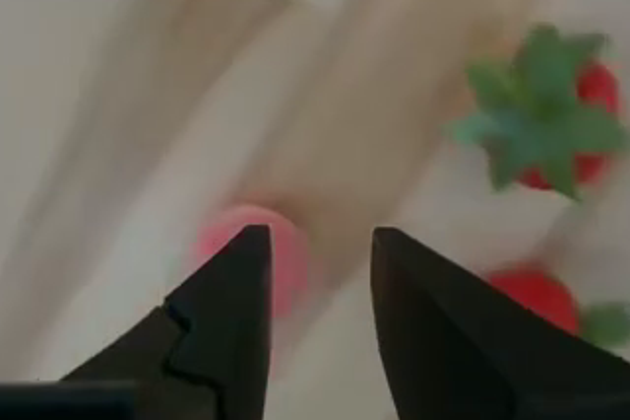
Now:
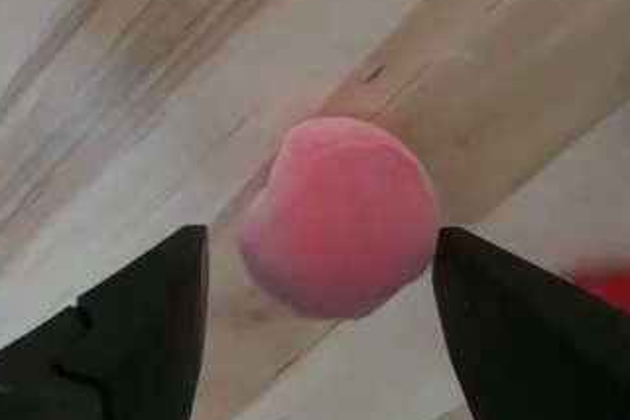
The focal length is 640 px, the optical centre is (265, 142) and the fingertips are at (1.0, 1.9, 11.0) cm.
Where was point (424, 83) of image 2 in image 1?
[290, 176]
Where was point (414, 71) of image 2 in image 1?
[281, 170]
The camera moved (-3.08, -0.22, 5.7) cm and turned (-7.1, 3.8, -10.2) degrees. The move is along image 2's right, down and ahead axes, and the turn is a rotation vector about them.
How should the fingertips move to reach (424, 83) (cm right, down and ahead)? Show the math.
In image 1: (290, 176)
Lens distortion: small
Without the rotation = (290, 176) rotated by (7.1, -3.8, 10.2) degrees = (248, 97)
Shift in x = 248 − 424 = -176 px
Pixels from centre = 248 − 265 = -17 px
Depth = (focal length × move right − pixels from centre × move ahead) / shift = (640 × (-3.08) − (-17) × 5.7) / (-176) = (-1971.2 − (-96.9)) / (-176) = -1874.3 / (-176) = 10.6 cm
Right of the camera = (x − centre x) × depth / focal length = (424 − 265) × 10.6 / 640 = 2.6 cm
Down from the camera = (y − centre y) × depth / focal length = (83 − 142) × 10.6 / 640 = -1.0 cm
Offset = (right, down, depth) − fingertips = (2.6, -1.0, 10.6) − (1.0, 1.9, 11.0) = (1.6, -2.9, -0.4) cm
Would the fingertips close on that exact spot? no
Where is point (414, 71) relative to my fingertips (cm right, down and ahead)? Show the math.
In image 1: (281, 170)
Lens distortion: small
Without the rotation = (281, 170) rotated by (7.1, -3.8, 10.2) degrees = (241, 90)
Shift in x = 241 − 414 = -173 px
Pixels from centre = 241 − 265 = -24 px
Depth = (focal length × move right − pixels from centre × move ahead) / shift = (640 × (-3.08) − (-24) × 5.7) / (-173) = (-1971.2 − (-136.8)) / (-173) = -1834.4 / (-173) = 10.6 cm
Right of the camera = (x − centre x) × depth / focal length = (414 − 265) × 10.6 / 640 = 2.5 cm
Down from the camera = (y − centre y) × depth / focal length = (71 − 142) × 10.6 / 640 = -1.2 cm
Offset = (right, down, depth) − fingertips = (2.5, -1.2, 10.6) − (1.0, 1.9, 11.0) = (1.5, -3.1, -0.4) cm
Would the fingertips close on that exact spot? no
